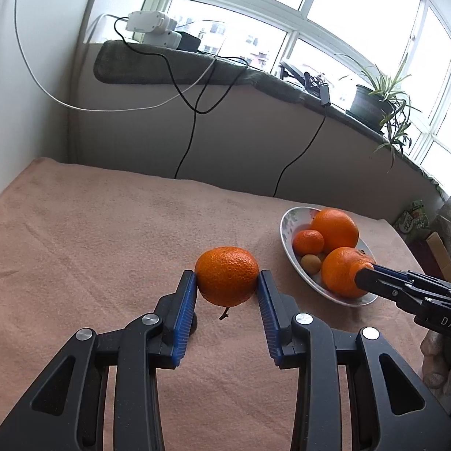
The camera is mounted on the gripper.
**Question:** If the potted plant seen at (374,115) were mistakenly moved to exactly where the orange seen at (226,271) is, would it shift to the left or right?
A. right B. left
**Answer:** B

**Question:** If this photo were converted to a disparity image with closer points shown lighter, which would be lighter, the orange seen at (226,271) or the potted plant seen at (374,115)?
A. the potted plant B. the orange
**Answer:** B

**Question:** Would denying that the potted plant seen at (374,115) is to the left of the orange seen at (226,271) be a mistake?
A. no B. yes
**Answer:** A

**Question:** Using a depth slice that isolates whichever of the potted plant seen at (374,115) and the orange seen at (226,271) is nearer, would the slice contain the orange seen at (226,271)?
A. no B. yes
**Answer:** B

